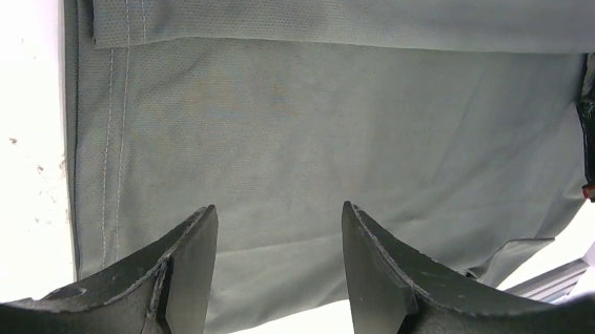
Question: How far sideways must you move the gripper to be aligned with the grey cloth at (246, 82)?
Answer: Left by 0.015 m

Question: Along the gripper's forward direction, how far do the fingertips have left to the grey cloth at (246, 82)?
Answer: Roughly 0.079 m

